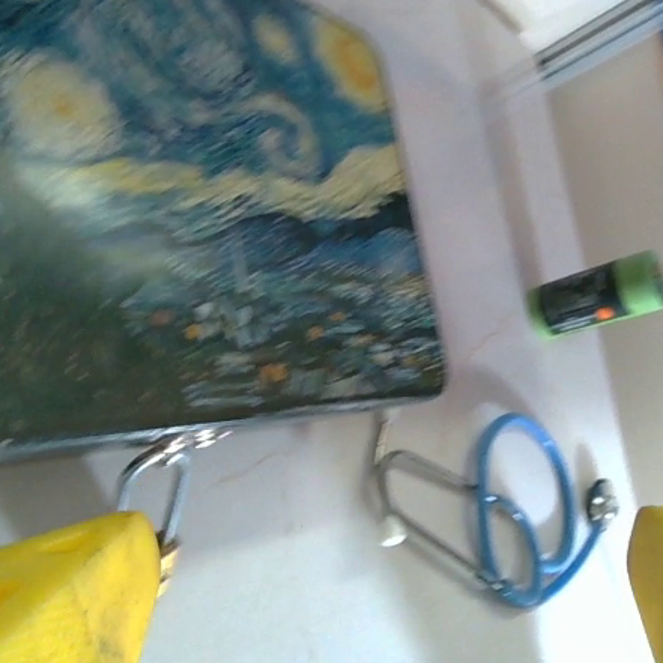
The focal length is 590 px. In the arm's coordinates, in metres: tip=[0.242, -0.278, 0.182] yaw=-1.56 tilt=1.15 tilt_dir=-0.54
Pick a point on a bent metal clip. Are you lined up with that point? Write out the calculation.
Bent metal clip: at (176, 447)
Where the gripper would land if lowered vertically: (133, 559)
Error right in the image ≈ 0.015 m
Error up in the image ≈ 0.032 m
Image right, in the arm's axes = (cos(yaw), sin(yaw)) = (cos(-1.56), sin(-1.56)) = (0.011, -1.000)
Image up, in the arm's axes = (-sin(yaw), cos(yaw)) = (1.000, 0.011)
Move = error right × image right + error up × image up = 0.015 × (0.011, -1.000) + 0.032 × (1.000, 0.011) = (0.032, -0.015) m
Target = tip + move = (0.242, -0.278) + (0.032, -0.015) = (0.274, -0.293) m
Length of the move = √(0.032² + (-0.015)²) = 0.035 m
Lined up (within 0.02 m)? 0.035 ≥ 0.02, so no
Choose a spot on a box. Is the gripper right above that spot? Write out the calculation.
Box: at (157, 200)
Where the gripper would land if lowered vertically: (133, 559)
Error right in the image ≈ -0.013 m (measured in the arm's xy plane; from this camera angle, the point appears right of the landing spot)
Error up in the image ≈ 0.097 m
Image right, in the arm's axes = (cos(yaw), sin(yaw)) = (cos(-1.56), sin(-1.56)) = (0.011, -1.000)
Image up, in the arm's axes = (-sin(yaw), cos(yaw)) = (1.000, 0.011)
Move = error right × image right + error up × image up = -0.013 × (0.011, -1.000) + 0.097 × (1.000, 0.011) = (0.097, 0.014) m
Target = tip + move = (0.242, -0.278) + (0.097, 0.014) = (0.339, -0.264) m
Length of the move = √(0.097² + 0.014²) = 0.098 m
Lined up (within 0.02 m)? 0.098 ≥ 0.02, so no
